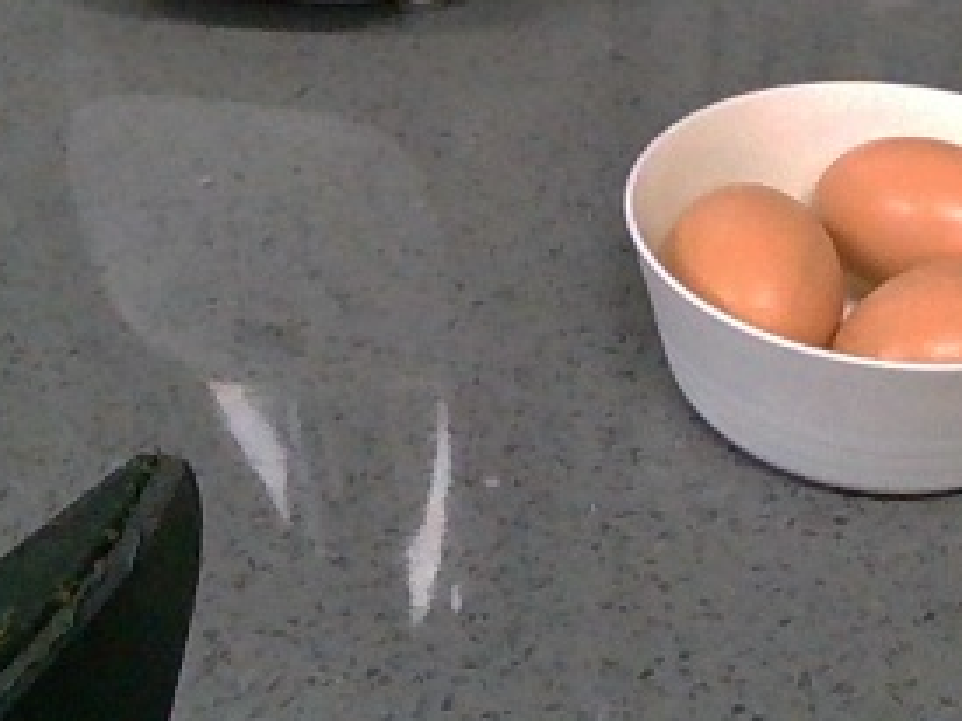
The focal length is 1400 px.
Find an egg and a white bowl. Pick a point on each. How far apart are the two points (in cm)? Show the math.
Egg: at (750, 250), depth ≈ 30.8 cm
White bowl: at (851, 425), depth ≈ 28.0 cm
Difference in the image plane ≈ 3.8 cm
Depth difference = 30.8 - 28.0 = 2.8 cm
Distance = sqrt(difference in the image plane^2 + depth difference^2) = sqrt(3.8^2 + 2.8^2) = 4.7 cm
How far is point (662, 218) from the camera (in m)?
0.328
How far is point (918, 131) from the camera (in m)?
0.356
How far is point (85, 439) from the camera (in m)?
0.314
